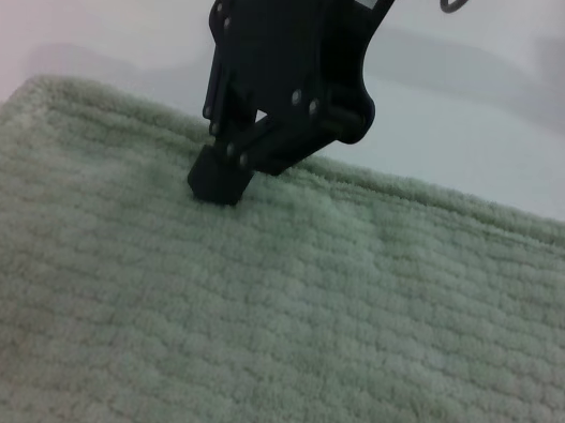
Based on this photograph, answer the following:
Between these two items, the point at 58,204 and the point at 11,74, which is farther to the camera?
the point at 11,74

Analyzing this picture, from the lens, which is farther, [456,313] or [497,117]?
[497,117]

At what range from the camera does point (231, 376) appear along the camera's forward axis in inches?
8.44

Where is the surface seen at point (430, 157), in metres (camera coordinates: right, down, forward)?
(0.074, -0.027, 0.328)

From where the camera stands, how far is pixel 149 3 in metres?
0.401

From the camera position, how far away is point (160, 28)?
0.382 meters

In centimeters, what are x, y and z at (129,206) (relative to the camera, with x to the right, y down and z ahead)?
(-6.1, -0.2, 26.0)

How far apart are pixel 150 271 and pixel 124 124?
81 mm

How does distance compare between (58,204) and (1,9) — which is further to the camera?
(1,9)

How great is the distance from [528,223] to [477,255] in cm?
2.9

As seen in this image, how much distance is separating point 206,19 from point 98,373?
253 mm

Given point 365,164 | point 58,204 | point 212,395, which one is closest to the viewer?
point 212,395

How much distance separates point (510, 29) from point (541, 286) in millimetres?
247

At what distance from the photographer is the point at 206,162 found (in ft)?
0.876

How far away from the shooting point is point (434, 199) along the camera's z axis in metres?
0.283

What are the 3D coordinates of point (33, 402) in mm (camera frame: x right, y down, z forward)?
(-75, 58, 200)

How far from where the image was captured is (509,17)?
1.497 ft

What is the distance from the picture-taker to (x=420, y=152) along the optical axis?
0.330m

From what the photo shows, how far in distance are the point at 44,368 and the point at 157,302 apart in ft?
0.137

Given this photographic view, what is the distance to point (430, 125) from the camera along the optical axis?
1.145ft

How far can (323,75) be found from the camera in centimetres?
22.8

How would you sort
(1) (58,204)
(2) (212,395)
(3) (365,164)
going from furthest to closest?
1. (3) (365,164)
2. (1) (58,204)
3. (2) (212,395)

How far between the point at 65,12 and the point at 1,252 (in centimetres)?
19.6
